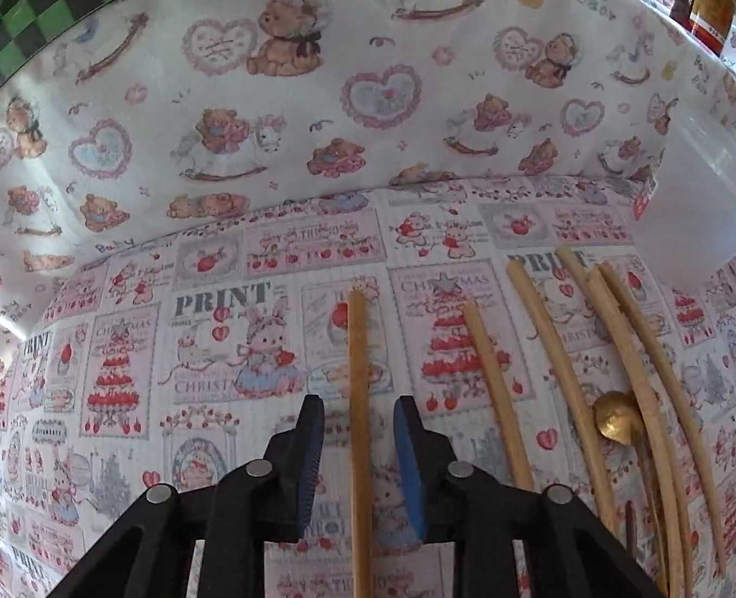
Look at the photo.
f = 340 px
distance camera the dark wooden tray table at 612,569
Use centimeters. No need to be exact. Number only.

Can't see any dark wooden tray table.

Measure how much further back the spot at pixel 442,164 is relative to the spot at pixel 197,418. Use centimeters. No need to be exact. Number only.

5

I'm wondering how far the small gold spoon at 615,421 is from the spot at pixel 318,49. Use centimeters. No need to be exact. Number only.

21

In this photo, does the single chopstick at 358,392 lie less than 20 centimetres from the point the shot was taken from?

Yes.

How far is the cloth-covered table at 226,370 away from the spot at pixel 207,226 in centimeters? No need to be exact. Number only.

9

